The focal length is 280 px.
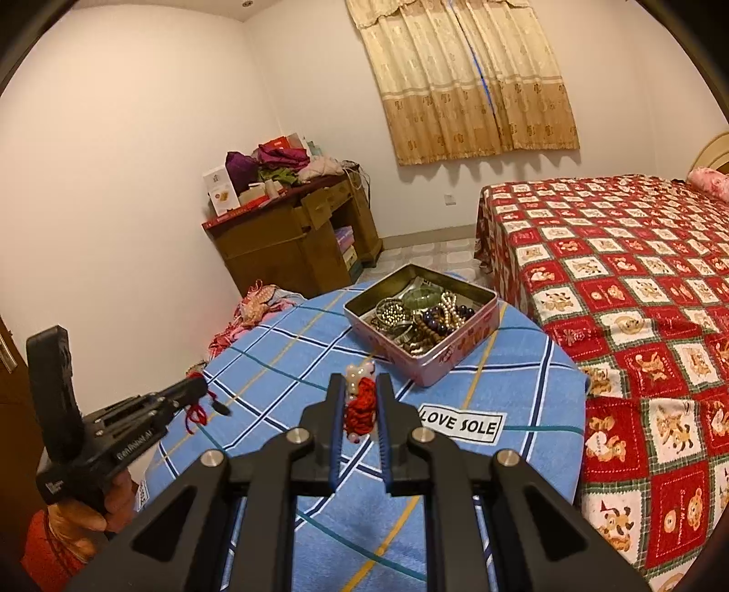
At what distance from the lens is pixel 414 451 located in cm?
7.0

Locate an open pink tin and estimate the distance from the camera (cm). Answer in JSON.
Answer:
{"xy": [423, 313], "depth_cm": 39.0}

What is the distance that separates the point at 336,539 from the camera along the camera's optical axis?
0.181m

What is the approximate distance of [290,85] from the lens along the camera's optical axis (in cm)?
174.8

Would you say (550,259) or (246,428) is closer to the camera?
(246,428)

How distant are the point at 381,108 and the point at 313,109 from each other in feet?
1.853

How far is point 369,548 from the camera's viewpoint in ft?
0.548

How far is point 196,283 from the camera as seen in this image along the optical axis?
1.307 metres

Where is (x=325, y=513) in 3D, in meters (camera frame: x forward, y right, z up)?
(0.210, -0.029, -0.189)

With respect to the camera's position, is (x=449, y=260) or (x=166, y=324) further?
(x=449, y=260)

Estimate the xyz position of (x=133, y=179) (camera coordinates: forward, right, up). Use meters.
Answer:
(0.900, -1.059, 0.627)

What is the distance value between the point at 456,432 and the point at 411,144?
211.3 cm

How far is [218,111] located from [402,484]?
7.000ft

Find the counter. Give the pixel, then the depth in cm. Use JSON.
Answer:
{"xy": [283, 345], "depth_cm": 48.5}

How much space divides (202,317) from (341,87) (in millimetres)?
1977

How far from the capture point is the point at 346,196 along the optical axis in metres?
1.838

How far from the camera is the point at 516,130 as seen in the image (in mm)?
1428

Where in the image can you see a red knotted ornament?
[360,407]

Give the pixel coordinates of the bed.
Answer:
(638, 273)

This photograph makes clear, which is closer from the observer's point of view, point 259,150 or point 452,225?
point 259,150

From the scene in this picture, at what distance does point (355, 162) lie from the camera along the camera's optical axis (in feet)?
6.776
